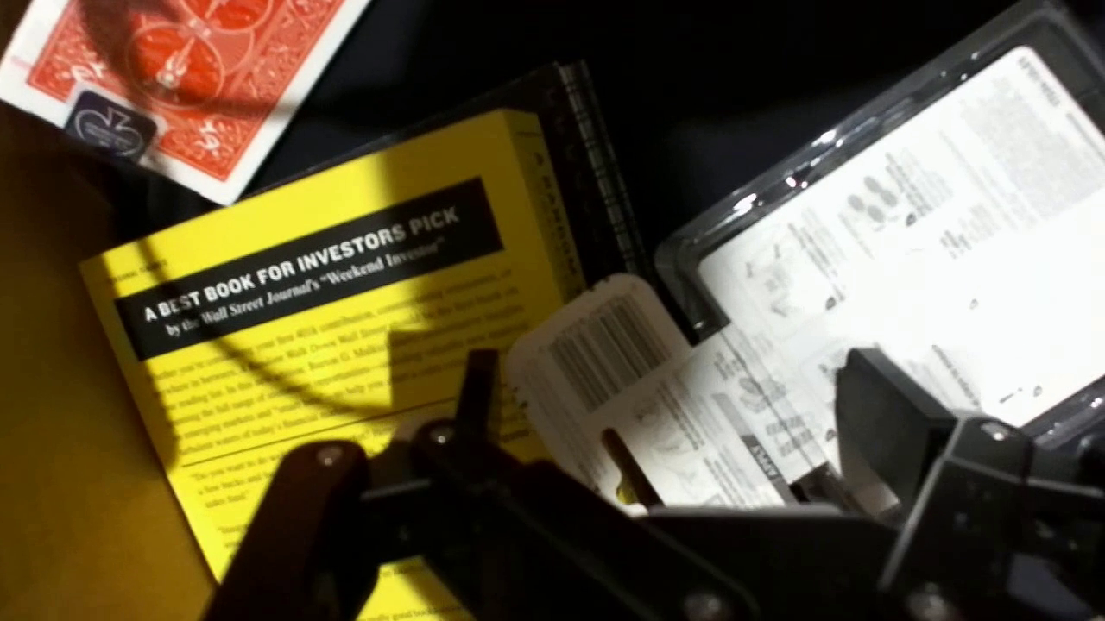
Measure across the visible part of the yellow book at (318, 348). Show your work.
Physical size ~ 14.3 cm
Edge pixels: (144, 422), (572, 242)
Size in pixels = sqrt((572 - 144)**2 + (422 - 242)**2) = 464 px
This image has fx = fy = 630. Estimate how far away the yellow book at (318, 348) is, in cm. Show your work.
Distance = focal length * physical size / size in pixels = 630 * 14.3 / 464 = 19.4 cm
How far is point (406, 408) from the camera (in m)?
0.182
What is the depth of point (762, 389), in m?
0.169
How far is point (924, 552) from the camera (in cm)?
7.8
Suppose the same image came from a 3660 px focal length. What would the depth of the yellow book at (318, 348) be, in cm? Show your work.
Distance = focal length * physical size / size in pixels = 3660 * 14.3 / 464 = 112.8 cm
